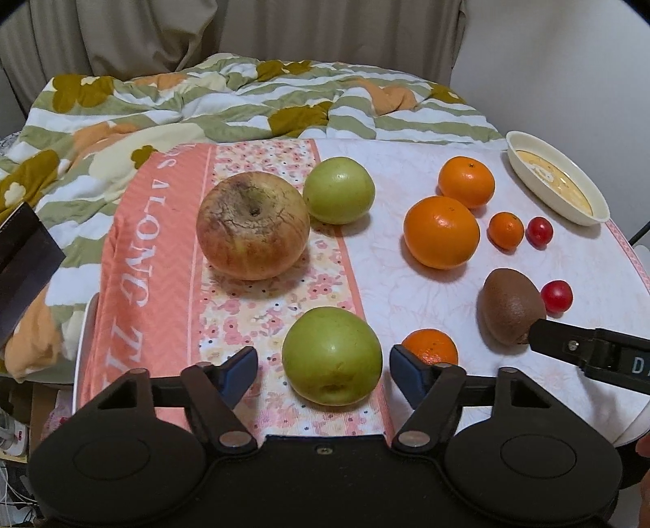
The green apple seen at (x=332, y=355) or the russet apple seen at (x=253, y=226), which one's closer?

The green apple.

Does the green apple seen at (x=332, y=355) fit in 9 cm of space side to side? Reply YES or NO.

YES.

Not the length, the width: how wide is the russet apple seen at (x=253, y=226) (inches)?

2.7 in.

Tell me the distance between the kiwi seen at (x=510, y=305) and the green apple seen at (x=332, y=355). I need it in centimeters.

12.9 cm.

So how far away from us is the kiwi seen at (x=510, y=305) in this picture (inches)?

6.9 in.

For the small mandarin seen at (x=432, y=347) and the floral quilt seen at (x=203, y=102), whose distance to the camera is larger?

The floral quilt.

